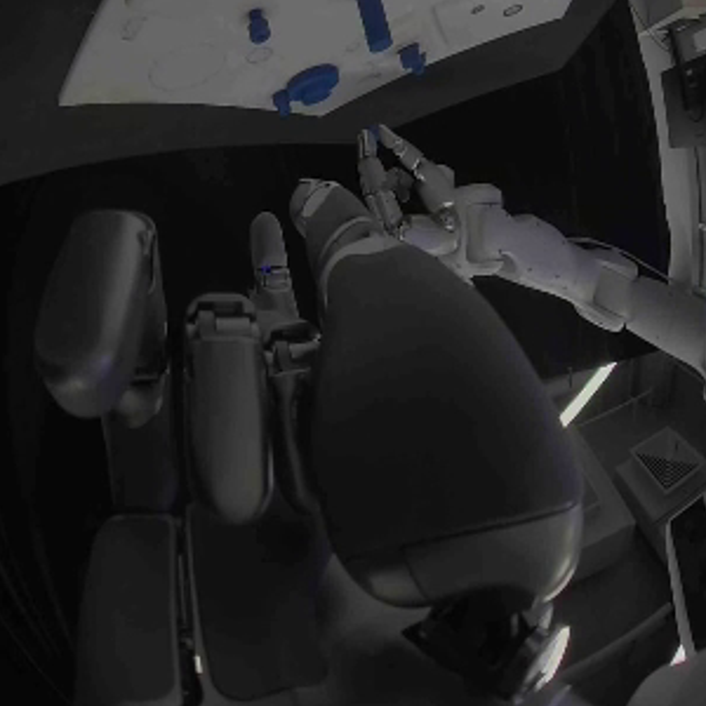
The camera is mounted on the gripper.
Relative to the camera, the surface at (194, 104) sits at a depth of 0.252 m.
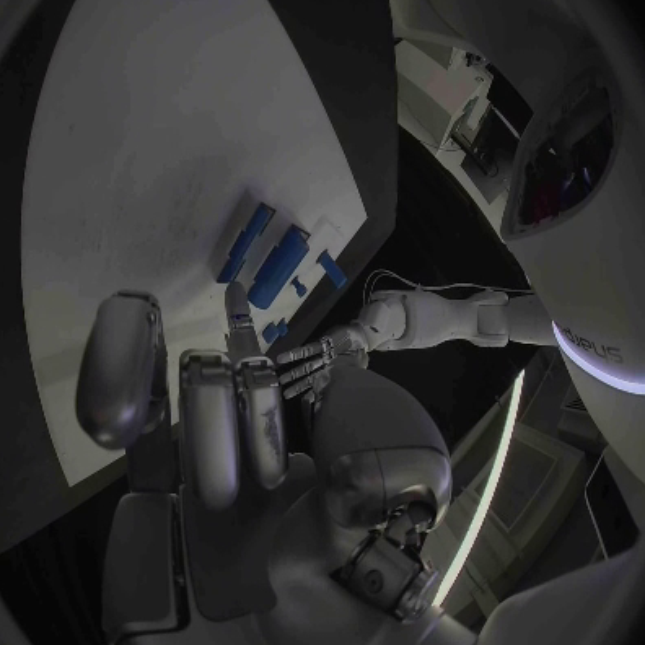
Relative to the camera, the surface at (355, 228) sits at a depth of 0.360 m.
